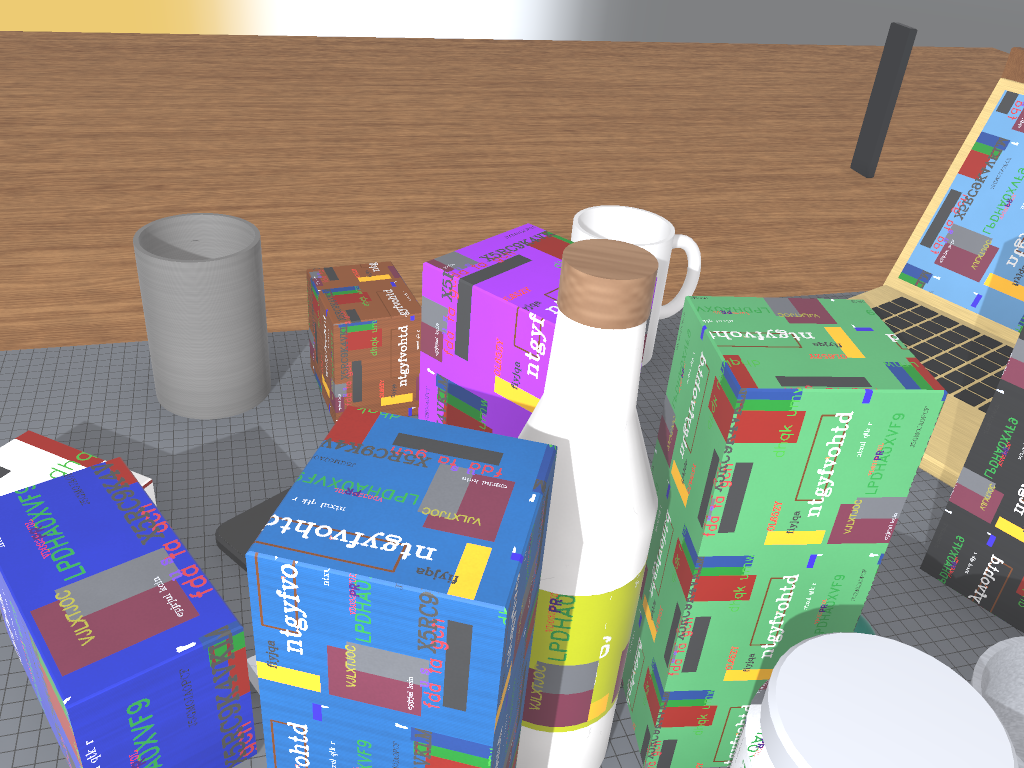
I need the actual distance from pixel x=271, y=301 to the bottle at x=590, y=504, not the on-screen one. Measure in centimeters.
Roughly 209.2 centimeters.
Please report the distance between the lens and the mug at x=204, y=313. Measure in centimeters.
55.1 centimeters, roughly.
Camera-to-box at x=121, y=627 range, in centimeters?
It's about 34.5 centimeters away.
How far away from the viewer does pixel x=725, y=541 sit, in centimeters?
It's 33.0 centimeters away.
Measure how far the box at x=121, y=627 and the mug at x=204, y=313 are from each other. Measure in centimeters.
24.8 centimeters
